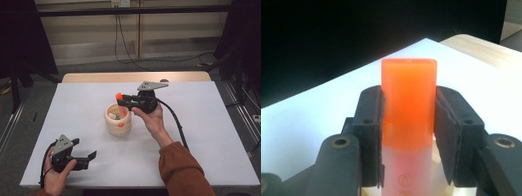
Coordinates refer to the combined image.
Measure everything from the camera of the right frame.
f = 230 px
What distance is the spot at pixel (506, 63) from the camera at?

Approx. 42.0 cm

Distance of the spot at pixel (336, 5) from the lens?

Approx. 72.0 cm

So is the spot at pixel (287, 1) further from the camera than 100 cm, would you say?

Nope

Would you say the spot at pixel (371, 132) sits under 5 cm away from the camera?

Nope

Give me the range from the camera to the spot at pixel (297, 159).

Approx. 29.8 cm

